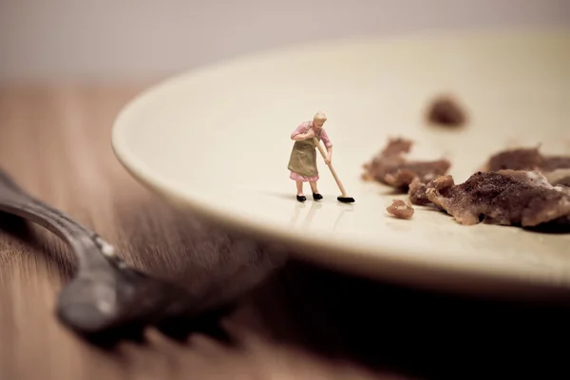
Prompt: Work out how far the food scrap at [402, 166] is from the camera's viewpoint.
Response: ~23.0 centimetres

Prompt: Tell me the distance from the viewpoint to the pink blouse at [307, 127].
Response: ~20.0 centimetres

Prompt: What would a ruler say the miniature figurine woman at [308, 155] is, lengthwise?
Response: ~1.7 centimetres

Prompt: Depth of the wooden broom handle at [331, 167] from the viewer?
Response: ~19.9 centimetres

